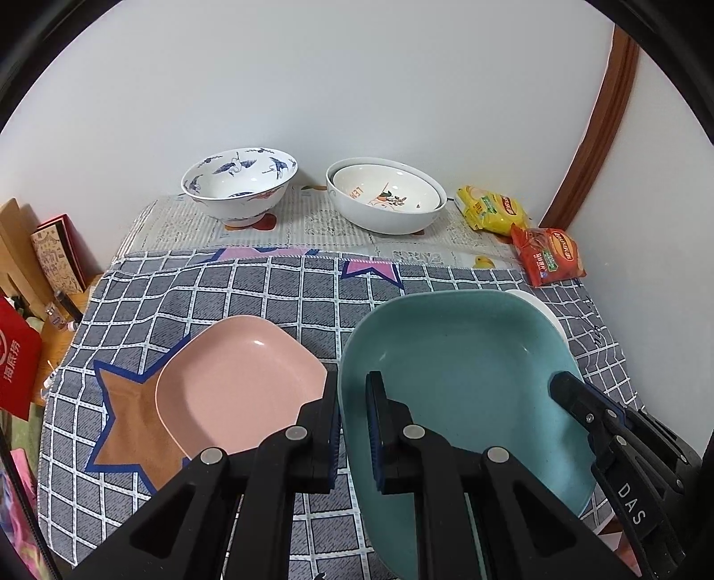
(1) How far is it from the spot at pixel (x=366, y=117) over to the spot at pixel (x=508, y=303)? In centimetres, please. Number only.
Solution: 42.8
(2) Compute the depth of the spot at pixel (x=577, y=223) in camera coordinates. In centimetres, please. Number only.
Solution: 53.3
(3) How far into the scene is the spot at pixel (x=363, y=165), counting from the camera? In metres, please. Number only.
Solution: 0.451
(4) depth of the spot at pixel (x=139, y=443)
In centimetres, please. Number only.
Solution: 17.9
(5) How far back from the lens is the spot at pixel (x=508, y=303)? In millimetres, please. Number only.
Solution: 146
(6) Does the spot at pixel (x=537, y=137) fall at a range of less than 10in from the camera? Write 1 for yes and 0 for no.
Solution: 0
